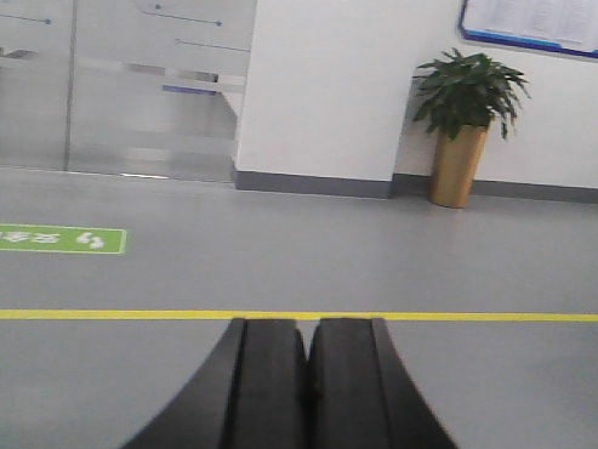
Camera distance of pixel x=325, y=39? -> Its depth is about 326.7 centimetres.
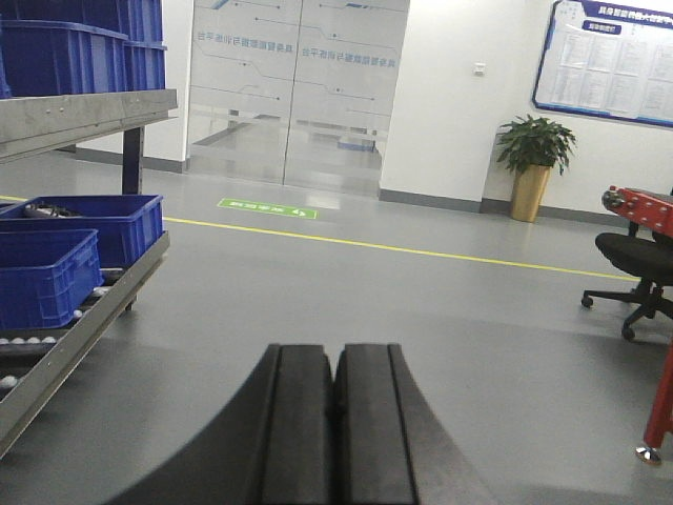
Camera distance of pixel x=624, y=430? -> Its depth is about 177.8 centimetres.
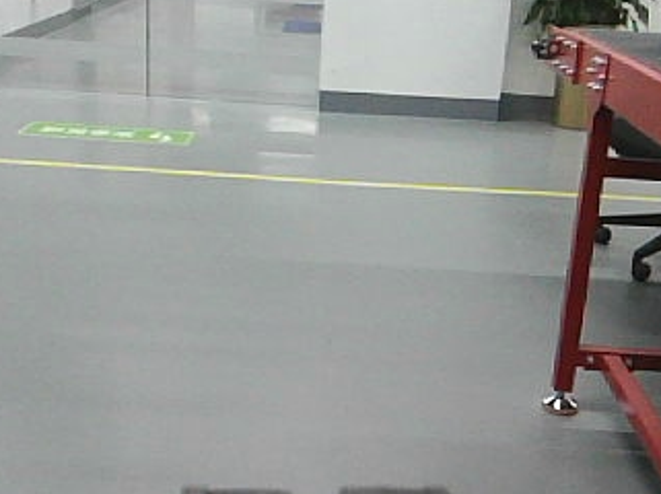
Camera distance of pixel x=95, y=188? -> Its depth is about 371.0 centimetres.
